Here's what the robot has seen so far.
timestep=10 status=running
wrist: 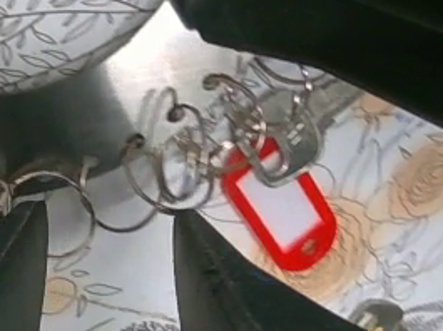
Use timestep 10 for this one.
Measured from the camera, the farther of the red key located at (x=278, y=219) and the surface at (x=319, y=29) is the red key located at (x=278, y=219).
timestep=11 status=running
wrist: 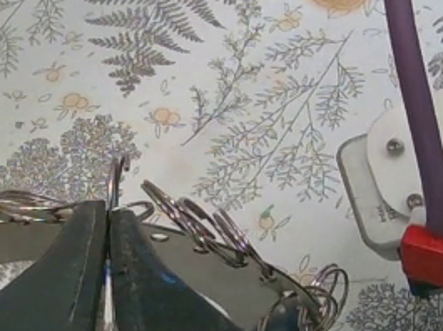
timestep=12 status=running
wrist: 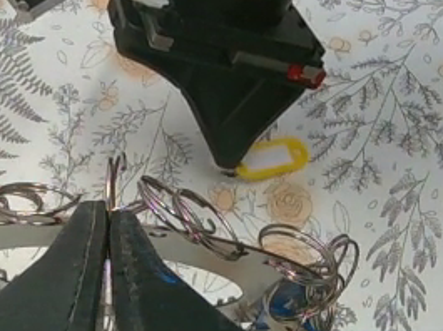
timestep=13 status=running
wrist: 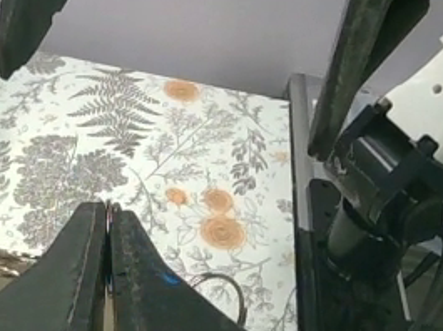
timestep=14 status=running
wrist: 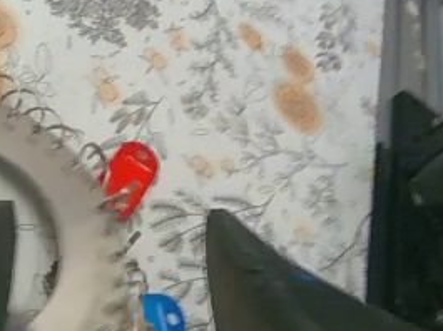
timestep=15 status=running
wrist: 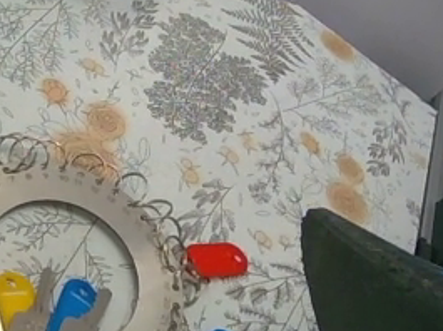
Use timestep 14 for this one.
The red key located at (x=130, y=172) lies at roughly 29.8 centimeters from the camera.
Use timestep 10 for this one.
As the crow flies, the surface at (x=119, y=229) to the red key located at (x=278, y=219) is 4.6 centimeters.
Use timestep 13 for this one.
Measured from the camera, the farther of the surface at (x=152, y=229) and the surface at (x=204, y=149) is the surface at (x=204, y=149).
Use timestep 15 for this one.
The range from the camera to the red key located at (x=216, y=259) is 40.2 centimeters.
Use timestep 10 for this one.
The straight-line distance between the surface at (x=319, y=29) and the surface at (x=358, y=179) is 8.4 centimeters.
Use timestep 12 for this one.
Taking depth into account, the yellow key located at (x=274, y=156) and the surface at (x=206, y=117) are 7.4 centimeters apart.
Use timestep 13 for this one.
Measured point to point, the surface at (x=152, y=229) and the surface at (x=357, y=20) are 44.1 centimeters apart.
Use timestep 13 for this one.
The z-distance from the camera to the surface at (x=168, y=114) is 70.7 centimeters.
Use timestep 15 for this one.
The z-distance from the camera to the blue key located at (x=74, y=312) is 32.4 centimeters.
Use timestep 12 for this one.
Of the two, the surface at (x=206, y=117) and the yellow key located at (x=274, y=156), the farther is the yellow key located at (x=274, y=156).
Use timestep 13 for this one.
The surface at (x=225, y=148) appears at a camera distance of 68.4 centimeters.
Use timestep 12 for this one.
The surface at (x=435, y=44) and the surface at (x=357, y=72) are 5.7 centimeters apart.
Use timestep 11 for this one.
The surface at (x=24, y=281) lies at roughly 9.4 centimeters from the camera.
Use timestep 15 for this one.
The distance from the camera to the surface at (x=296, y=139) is 53.8 centimeters.
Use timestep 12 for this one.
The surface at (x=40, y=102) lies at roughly 42.6 centimeters from the camera.
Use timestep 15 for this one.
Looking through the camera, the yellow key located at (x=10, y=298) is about 30.9 centimeters away.
